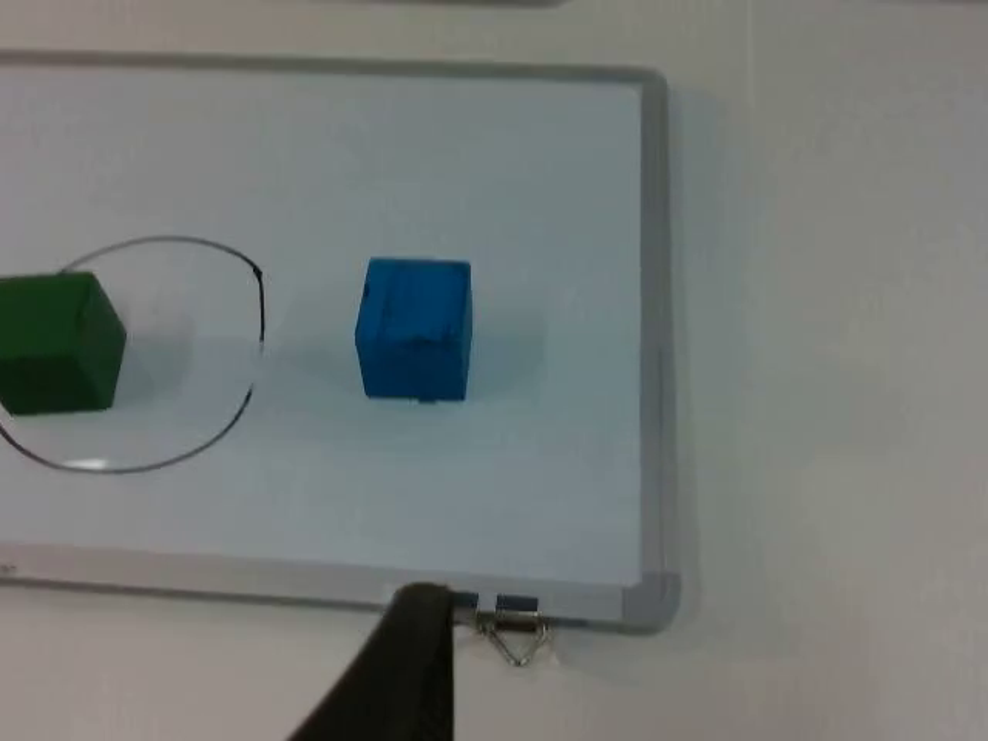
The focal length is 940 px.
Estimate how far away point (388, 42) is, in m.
0.65
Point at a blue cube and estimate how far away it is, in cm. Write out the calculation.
Location: (412, 329)
Edges: (411, 398), (415, 259)
Apparent size = sqrt((415 - 411)^2 + (398 - 259)^2) = 139 px
Real size ≈ 6.6 cm
Depth = focal length * real size / apparent size = 940 * 6.6 / 139 = 44.6 cm
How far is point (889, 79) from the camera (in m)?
0.60
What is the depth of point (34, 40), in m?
0.67
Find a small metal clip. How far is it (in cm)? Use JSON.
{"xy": [511, 633], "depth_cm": 38.7}
